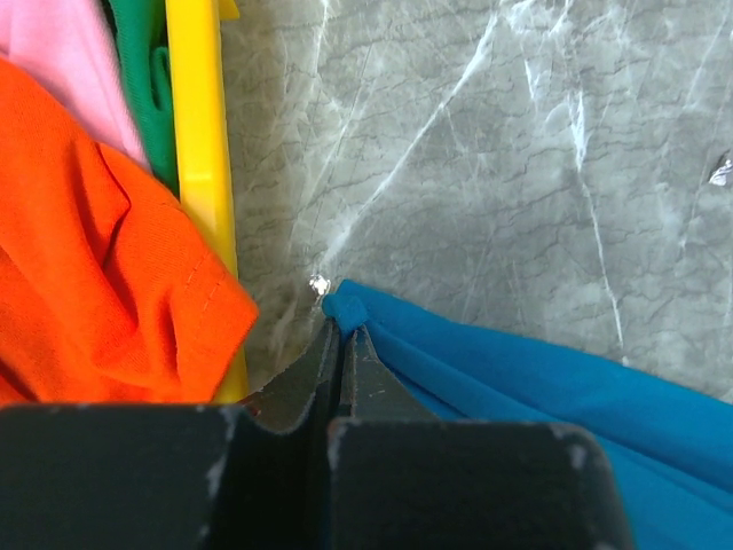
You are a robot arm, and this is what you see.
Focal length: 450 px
How far off is point (444, 46) from whoever took this picture? Roughly is fine. Use a full sentence.
Seen from the camera, point (444, 46) lies at a depth of 18 cm.
From this vantage point, how far off is point (430, 187)? Roughly is fine. Tell me briefly.
Measured from the camera, point (430, 187) is 18 cm away.
Which has the larger depth value, point (355, 155) or the orange shirt at (92, 287)? Use a full sentence.
Out of point (355, 155) and the orange shirt at (92, 287), the one further from the camera is point (355, 155).
Measured from the camera, is point (339, 321) farther than the tray at (201, 172)? Answer yes or no.
yes
Between point (403, 31) and point (207, 323), which is at greater depth? Use a full sentence.
Ranking point (403, 31) and point (207, 323) by depth, the farther comes out as point (403, 31).
